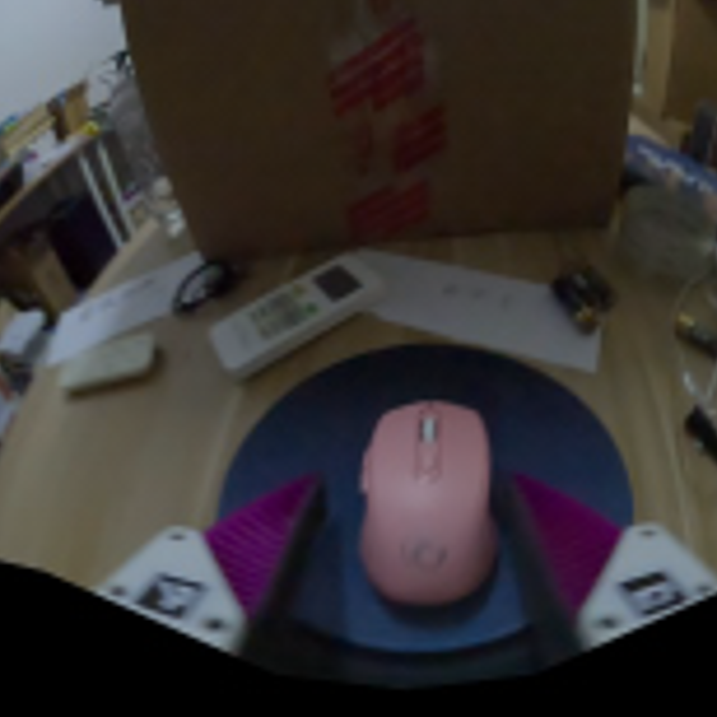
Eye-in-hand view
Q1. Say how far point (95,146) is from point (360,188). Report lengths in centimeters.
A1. 228.1 cm.

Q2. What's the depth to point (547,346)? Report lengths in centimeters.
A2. 25.9 cm.

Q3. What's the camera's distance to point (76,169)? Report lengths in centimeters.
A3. 192.0 cm.

